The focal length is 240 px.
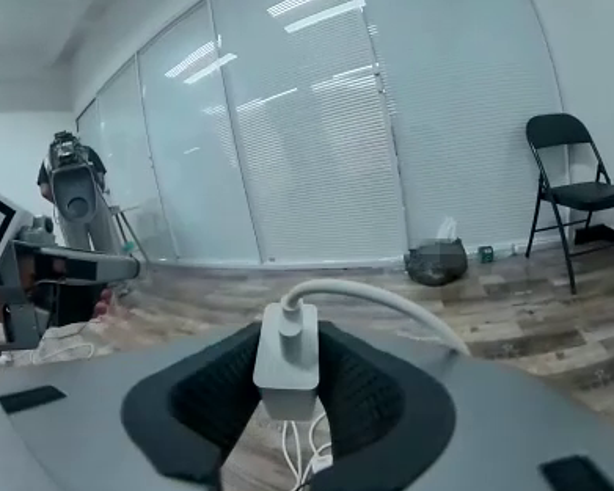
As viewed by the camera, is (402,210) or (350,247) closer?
(402,210)

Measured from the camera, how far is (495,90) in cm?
96.8

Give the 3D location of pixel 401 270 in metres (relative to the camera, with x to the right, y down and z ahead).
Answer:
(0.588, 0.167, 1.453)

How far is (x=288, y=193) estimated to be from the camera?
1.659m

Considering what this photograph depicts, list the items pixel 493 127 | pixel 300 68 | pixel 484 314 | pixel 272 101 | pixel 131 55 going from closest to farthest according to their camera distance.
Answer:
pixel 484 314, pixel 493 127, pixel 300 68, pixel 272 101, pixel 131 55

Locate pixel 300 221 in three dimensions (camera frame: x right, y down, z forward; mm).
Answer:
(-45, -169, 1705)

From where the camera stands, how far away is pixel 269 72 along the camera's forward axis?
1.380 metres

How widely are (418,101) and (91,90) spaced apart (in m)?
4.101

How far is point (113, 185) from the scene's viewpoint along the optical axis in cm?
252.2

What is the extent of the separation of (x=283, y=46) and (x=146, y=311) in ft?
6.970

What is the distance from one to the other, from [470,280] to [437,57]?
50.06 inches

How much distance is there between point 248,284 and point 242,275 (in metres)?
0.217

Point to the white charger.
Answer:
[289,363]

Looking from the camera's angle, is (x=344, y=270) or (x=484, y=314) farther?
(x=344, y=270)

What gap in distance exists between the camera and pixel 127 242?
2381mm

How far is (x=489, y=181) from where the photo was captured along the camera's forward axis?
117.4cm

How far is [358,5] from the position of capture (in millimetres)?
1017

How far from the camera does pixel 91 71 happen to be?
205.1 cm
